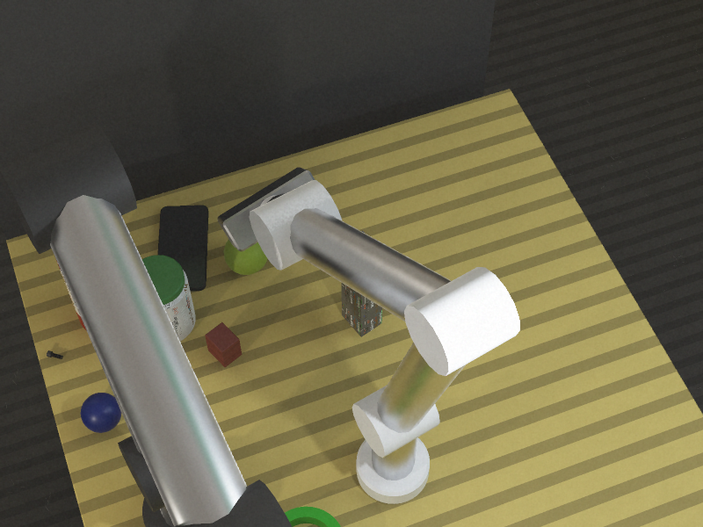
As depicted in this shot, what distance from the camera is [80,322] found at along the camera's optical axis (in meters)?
1.83

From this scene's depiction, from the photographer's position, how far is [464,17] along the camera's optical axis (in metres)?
2.05

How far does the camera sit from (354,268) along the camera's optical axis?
1278 mm

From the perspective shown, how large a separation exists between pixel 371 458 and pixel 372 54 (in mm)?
720

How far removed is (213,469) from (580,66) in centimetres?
210.5

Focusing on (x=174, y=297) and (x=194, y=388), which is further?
(x=174, y=297)

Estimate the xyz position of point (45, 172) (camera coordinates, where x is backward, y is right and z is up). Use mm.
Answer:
(-1140, -286, 85)

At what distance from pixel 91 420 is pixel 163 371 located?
639mm

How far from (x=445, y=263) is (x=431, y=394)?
57.0cm

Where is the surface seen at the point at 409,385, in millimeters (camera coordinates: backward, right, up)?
(-1336, 64, -133)

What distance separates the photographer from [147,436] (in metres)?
1.09

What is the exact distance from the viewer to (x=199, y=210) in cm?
193.4

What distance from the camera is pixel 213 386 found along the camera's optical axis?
177.4 cm

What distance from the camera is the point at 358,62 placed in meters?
2.05

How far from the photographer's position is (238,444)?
1724 millimetres

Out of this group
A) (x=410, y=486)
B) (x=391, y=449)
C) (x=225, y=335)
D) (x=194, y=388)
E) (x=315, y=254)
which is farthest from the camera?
(x=225, y=335)

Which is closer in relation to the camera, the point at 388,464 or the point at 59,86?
the point at 388,464
